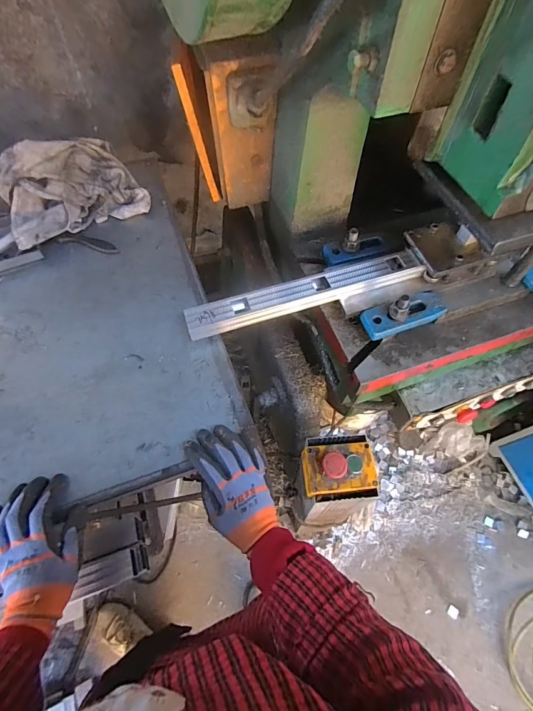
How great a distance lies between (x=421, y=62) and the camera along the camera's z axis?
0.371 m

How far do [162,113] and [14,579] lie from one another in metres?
1.352

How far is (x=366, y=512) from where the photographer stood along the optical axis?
124.6 centimetres

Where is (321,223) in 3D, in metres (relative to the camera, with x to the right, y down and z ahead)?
(0.112, -0.265, 0.720)

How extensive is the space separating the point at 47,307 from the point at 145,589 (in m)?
0.982

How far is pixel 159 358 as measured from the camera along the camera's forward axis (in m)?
0.572

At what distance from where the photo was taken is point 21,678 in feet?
1.235

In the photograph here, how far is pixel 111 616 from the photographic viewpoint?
3.697 ft

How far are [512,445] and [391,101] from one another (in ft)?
4.009

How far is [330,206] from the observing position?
69.0cm

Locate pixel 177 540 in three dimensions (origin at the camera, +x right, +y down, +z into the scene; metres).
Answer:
(-0.288, 0.598, 1.223)

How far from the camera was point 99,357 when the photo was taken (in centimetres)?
56.8

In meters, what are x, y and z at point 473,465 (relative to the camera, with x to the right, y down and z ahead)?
(0.741, 0.389, 1.302)

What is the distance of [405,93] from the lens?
15.47 inches

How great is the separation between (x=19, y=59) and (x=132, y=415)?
1.164 m

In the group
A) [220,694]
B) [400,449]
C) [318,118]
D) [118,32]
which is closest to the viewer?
[220,694]

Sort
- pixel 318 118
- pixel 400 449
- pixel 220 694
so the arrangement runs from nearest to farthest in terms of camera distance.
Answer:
pixel 220 694, pixel 318 118, pixel 400 449

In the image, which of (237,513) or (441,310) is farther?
(441,310)

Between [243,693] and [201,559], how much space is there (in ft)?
3.462

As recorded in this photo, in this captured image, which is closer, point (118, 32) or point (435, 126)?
point (435, 126)

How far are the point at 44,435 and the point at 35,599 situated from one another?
0.194 m

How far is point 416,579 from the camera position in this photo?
3.894 ft

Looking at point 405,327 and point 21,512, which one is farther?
point 405,327
